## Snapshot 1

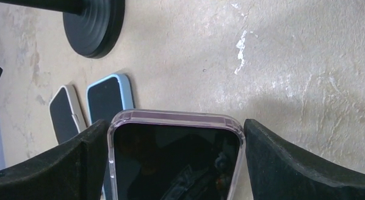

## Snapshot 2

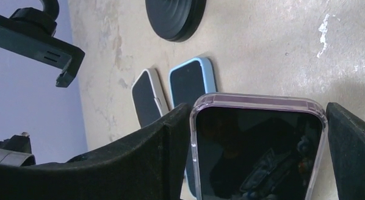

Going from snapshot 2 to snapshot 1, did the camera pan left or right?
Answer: Right.
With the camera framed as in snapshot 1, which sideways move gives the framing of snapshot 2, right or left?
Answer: Left.
